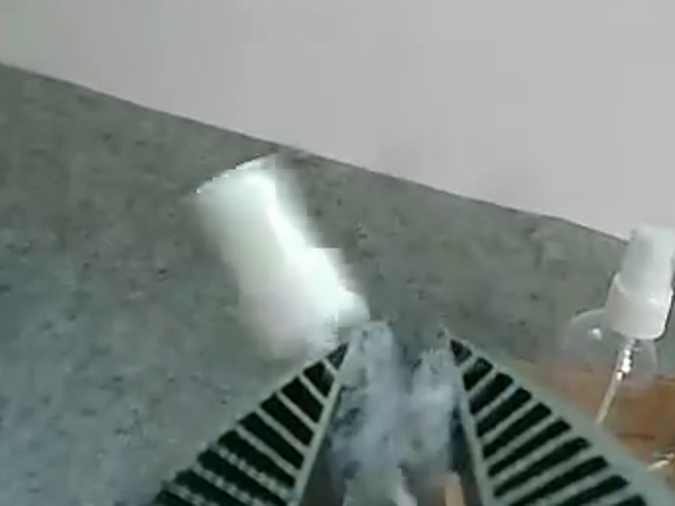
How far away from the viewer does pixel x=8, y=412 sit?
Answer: Close to 14.1 in.
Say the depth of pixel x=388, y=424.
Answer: Close to 4.7 in.
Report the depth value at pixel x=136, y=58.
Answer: 19.6 in from the camera.
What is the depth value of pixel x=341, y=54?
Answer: About 18.9 in.
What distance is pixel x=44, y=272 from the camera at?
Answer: Maybe 16.2 in.
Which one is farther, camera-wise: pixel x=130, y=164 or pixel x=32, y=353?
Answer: I think pixel x=130, y=164.
